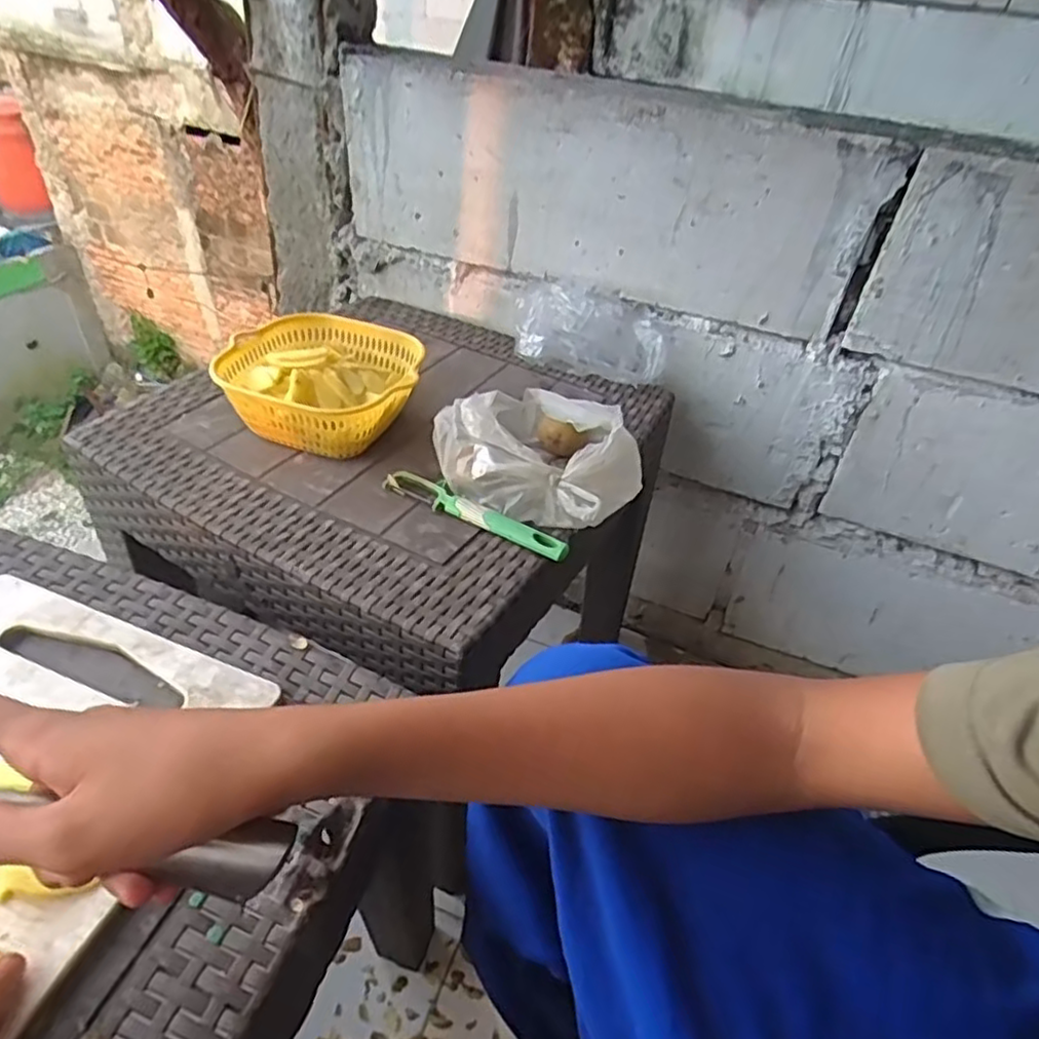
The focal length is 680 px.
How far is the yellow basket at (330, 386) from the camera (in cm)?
65.9
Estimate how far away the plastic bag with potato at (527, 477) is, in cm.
60.6
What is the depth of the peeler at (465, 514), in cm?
58.3
